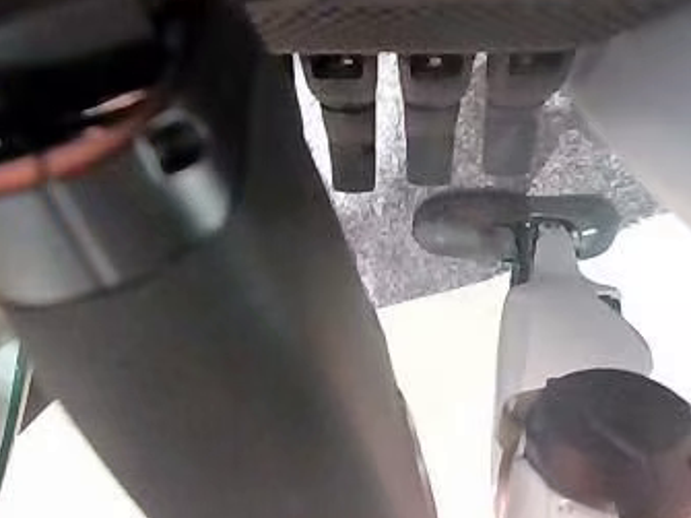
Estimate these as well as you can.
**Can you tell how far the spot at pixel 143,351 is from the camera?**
About 6.3 centimeters

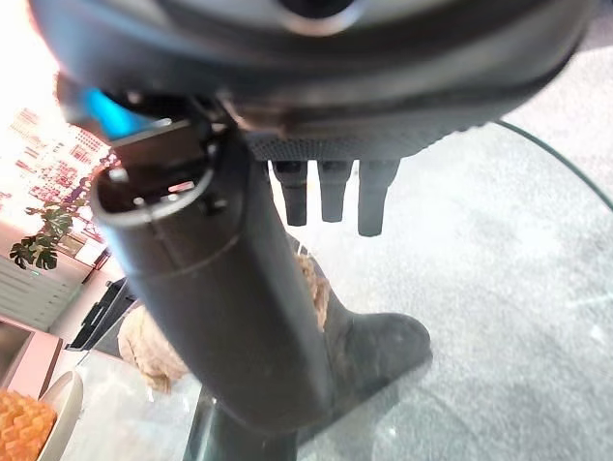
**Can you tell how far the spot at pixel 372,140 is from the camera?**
About 6.4 centimeters

